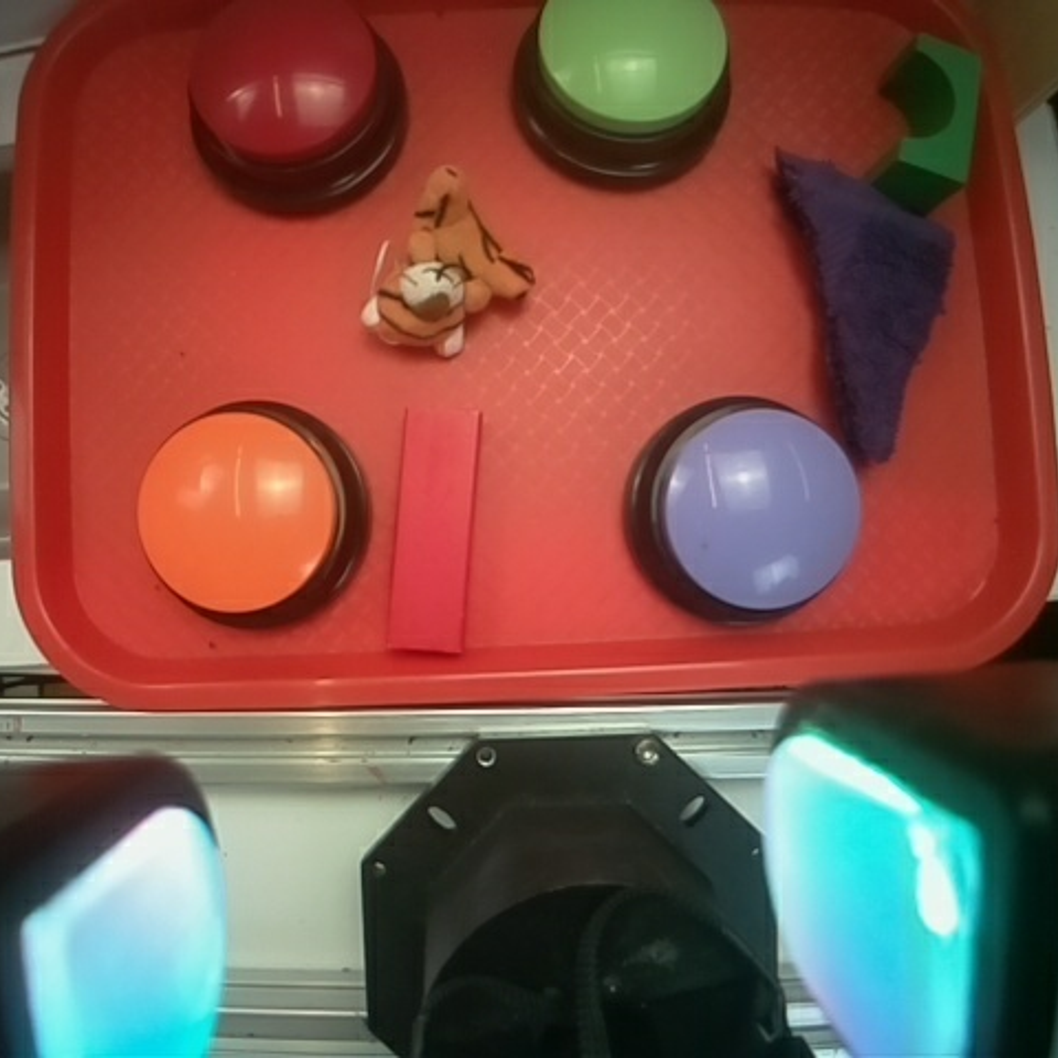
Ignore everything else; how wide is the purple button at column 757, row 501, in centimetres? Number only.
8.2

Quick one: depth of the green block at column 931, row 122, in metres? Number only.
0.281

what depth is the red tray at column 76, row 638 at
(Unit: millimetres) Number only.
280

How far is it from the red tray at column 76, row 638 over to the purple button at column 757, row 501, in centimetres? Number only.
26.4

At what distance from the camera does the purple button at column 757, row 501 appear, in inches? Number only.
10.1

